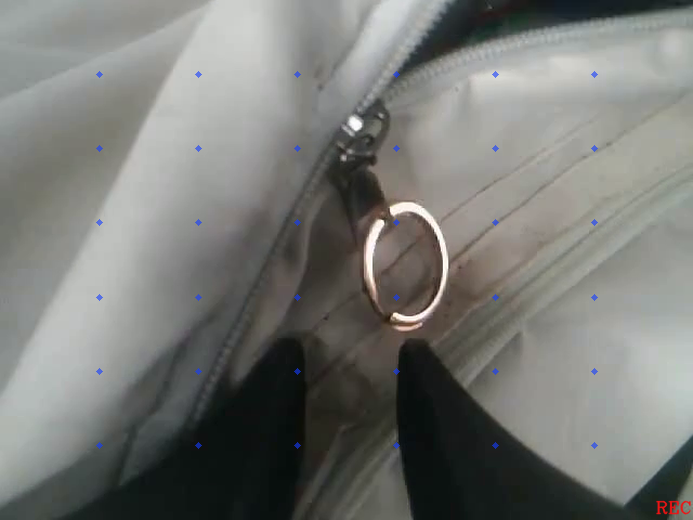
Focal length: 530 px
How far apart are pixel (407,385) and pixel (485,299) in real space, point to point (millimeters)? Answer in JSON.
{"result_mm": 51}
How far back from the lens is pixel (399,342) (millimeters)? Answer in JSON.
{"result_mm": 133}
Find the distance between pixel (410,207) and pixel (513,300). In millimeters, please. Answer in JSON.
{"result_mm": 41}
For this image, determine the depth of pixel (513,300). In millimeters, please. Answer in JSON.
{"result_mm": 145}
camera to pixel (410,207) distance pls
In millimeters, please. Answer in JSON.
{"result_mm": 132}
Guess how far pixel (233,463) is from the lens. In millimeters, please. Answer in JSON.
{"result_mm": 71}
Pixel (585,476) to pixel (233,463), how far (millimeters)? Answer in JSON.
{"result_mm": 115}
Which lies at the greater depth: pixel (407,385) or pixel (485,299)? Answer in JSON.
{"result": "pixel (485,299)"}
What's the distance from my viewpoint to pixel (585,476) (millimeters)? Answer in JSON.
{"result_mm": 146}
